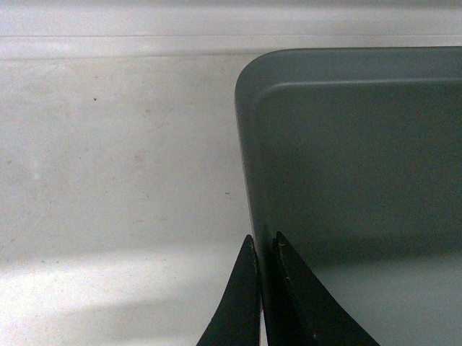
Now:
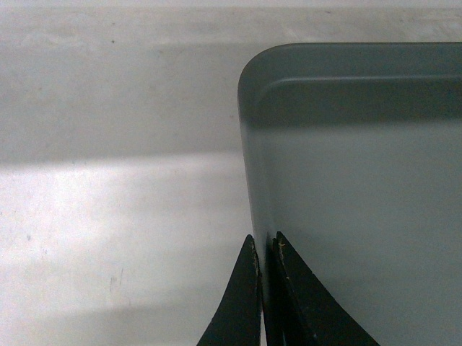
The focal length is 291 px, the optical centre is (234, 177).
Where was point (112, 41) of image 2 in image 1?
[94, 99]
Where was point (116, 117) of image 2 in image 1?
[95, 198]
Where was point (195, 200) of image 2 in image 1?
[186, 311]
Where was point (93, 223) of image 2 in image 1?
out of view
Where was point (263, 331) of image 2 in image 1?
moved
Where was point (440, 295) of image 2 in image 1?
out of view
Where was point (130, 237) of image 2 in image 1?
out of view
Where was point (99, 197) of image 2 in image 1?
[71, 310]
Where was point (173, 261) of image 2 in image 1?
out of view
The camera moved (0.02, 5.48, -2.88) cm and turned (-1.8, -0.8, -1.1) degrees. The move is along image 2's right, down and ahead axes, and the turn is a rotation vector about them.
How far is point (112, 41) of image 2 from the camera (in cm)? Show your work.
Same point in image 1: (94, 99)
Lens distortion: small
Corrected for the turn = (94, 99) rotated by (1.8, 0.8, 1.1) degrees = (99, 87)
Shift in y = 87 - 41 = 46 px
Pixels from centre = 87 - 177 = -90 px
Depth = (focal length × move down - pixels from centre × move ahead) / shift = (291 × 5.48 - (-90) × (-2.88)) / 46 = (1594.68 - 259.2) / 46 = 1335.48 / 46 = 29.0 cm
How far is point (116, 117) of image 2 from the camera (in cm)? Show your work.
Same point in image 1: (95, 198)
Lens distortion: small
Corrected for the turn = (95, 198) rotated by (1.8, 0.8, 1.1) degrees = (100, 186)
Shift in y = 186 - 117 = 69 px
Pixels from centre = 186 - 177 = 9 px
Depth = (focal length × move down - pixels from centre × move ahead) / shift = (291 × 5.48 - 9 × (-2.88)) / 69 = (1594.68 - (-25.92)) / 69 = 1620.6 / 69 = 23.5 cm
